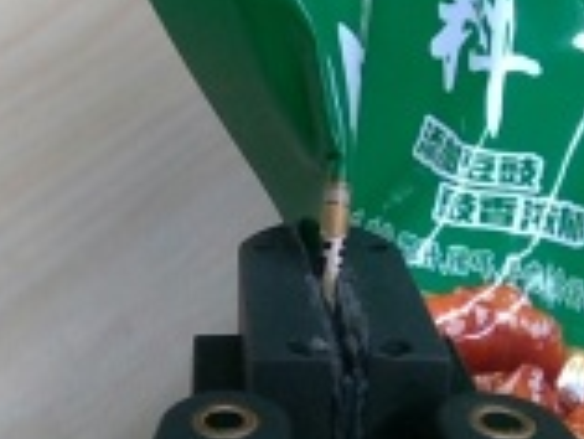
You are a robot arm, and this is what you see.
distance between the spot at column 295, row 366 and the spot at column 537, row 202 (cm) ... 6.0
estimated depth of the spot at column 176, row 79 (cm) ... 22.6
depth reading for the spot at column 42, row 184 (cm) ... 19.4
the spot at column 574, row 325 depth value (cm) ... 12.4
